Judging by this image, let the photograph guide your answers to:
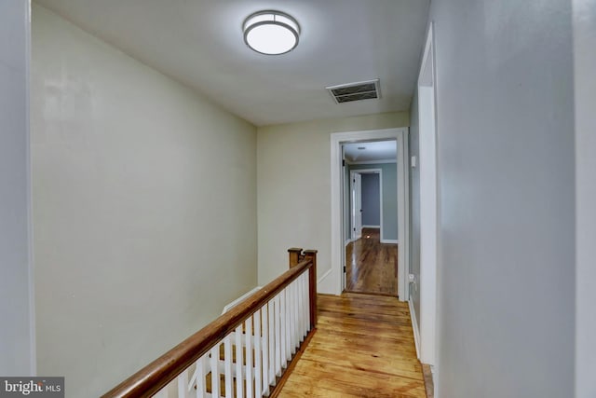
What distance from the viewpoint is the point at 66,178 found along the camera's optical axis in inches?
59.9

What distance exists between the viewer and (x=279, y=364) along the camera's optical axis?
1.88 m

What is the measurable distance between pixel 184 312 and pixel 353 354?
1560mm

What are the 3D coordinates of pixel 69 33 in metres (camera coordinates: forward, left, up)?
(1.54, 1.38, 1.00)

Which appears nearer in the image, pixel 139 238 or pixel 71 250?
pixel 71 250

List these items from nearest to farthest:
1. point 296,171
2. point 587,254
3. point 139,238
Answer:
point 587,254 < point 139,238 < point 296,171

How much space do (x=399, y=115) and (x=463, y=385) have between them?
293 centimetres

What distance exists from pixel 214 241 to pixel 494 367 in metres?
2.64

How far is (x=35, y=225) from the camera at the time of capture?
1.37m

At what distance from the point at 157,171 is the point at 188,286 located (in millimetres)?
1113

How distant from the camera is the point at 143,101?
2.02 m

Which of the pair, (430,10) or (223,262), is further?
(223,262)

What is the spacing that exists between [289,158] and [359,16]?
2.23 meters

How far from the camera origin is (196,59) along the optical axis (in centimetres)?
197

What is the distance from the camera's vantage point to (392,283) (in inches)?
152

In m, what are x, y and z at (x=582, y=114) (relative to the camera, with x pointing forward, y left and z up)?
(0.32, -0.36, 0.11)

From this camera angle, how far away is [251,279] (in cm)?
359

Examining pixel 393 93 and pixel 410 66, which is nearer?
pixel 410 66

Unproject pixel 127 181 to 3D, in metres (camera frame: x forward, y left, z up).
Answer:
(1.89, 1.27, 0.13)

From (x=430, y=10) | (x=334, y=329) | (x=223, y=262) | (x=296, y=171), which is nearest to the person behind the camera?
(x=430, y=10)

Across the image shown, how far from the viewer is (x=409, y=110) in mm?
3062

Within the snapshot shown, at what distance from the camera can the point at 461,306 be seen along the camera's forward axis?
90cm

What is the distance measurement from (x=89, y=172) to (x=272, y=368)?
70.5 inches
